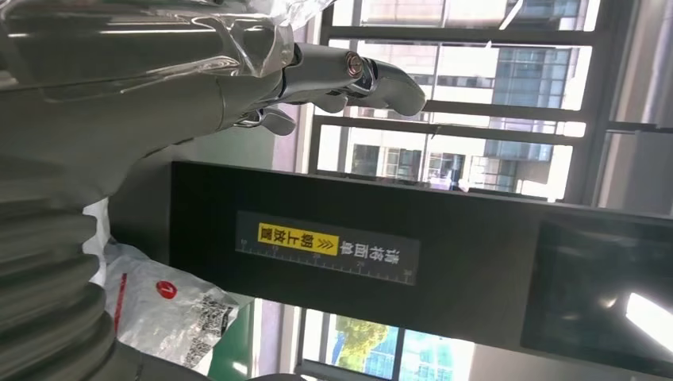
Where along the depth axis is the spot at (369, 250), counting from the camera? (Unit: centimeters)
33.6
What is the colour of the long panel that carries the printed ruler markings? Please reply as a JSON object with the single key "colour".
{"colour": "black"}
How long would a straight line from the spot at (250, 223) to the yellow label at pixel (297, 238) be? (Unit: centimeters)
5.5
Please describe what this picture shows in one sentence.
A grey robotic hand and arm appear beside a dark panel bearing a label with Chinese characters, with a plastic package below and windows overlooking buildings in the background.
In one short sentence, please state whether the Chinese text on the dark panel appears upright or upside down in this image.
The text appears upside down.
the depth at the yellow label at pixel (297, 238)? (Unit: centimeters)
35.4
